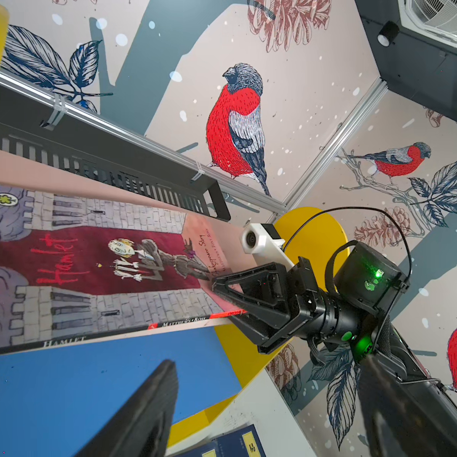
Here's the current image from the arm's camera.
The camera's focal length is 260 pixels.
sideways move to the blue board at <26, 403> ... left 12.2 in
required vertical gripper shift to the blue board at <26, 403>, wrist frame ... down 10.1 in
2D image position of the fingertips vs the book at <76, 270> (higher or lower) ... lower
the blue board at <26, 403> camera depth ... 13.0 in
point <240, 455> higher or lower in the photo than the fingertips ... lower
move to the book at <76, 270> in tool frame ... left 5.6 in, down 1.2 in, forward 3.9 in
